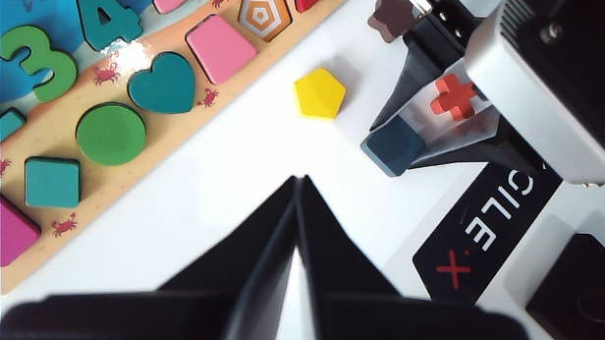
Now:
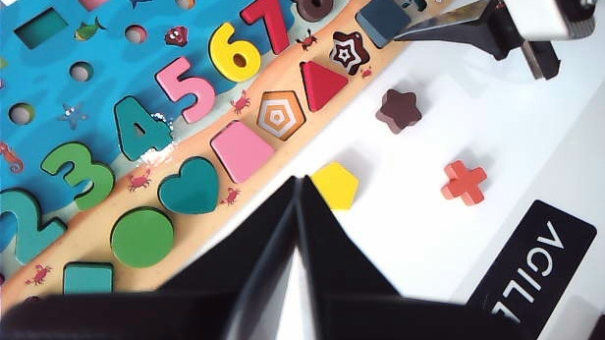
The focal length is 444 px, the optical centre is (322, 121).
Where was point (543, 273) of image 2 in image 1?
[523, 192]
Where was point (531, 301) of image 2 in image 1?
[509, 217]
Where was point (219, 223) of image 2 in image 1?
[195, 126]
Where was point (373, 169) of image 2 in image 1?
[362, 78]
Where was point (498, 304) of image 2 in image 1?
[476, 219]
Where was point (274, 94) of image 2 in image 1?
out of view
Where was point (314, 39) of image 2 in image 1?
out of view
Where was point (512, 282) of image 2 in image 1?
[491, 199]
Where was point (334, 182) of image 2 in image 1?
[320, 89]
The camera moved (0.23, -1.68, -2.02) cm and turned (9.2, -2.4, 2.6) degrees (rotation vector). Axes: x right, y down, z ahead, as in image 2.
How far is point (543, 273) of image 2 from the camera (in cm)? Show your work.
Match in image 1: (523, 192)
Lens distortion: small
Corrected for the turn = (523, 192) rotated by (-9.2, 2.4, -2.6) degrees = (559, 260)
Disparity in x = 559 - 543 = 16 px
Pixels from centre = 559 - 322 = 237 px
Depth = (focal length · move right - pixels from centre · move ahead) / disparity = (444 · 0.23 - 237 · (-2.02)) / 16 = (102.12 - (-478.74)) / 16 = 580.86 / 16 = 36.3 cm
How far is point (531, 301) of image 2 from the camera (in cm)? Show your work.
Match in image 1: (509, 217)
Lens distortion: small
Corrected for the turn = (509, 217) rotated by (-9.2, 2.4, -2.6) degrees = (547, 288)
Disparity in x = 547 - 531 = 16 px
Pixels from centre = 547 - 322 = 225 px
Depth = (focal length · move right - pixels from centre · move ahead) / disparity = (444 · 0.23 - 225 · (-2.02)) / 16 = (102.12 - (-454.5)) / 16 = 556.62 / 16 = 34.8 cm
